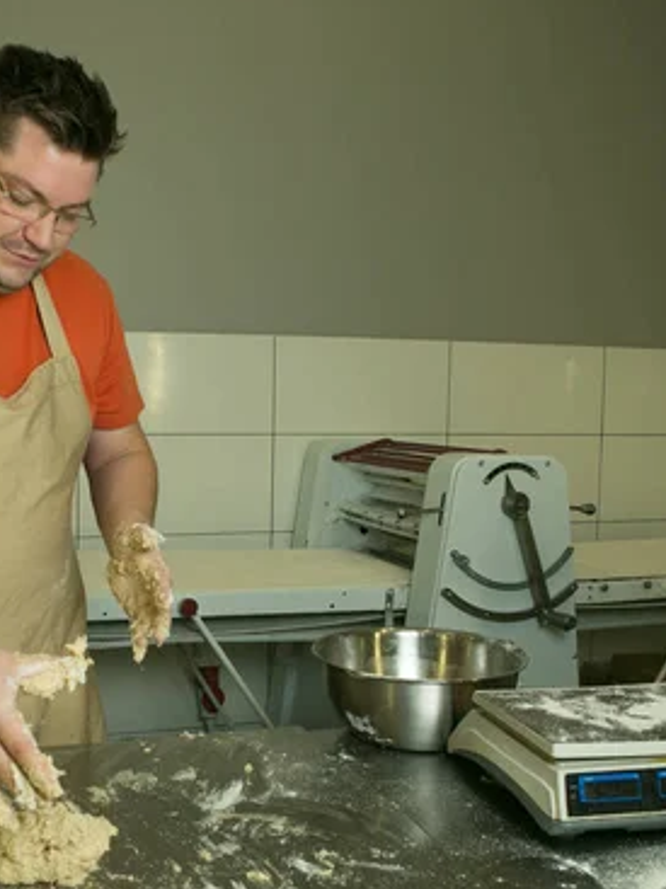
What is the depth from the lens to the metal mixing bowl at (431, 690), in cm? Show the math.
Edges: (312, 650), (526, 658)
True size across the view ~ 31.9 cm
Apparent size = sqrt((526 - 312)**2 + (658 - 650)**2) = 214 px
Focal length ~ 1050 px
Distance = focal length * true size / apparent size = 1050 * 31.9 / 214 = 156.5 cm
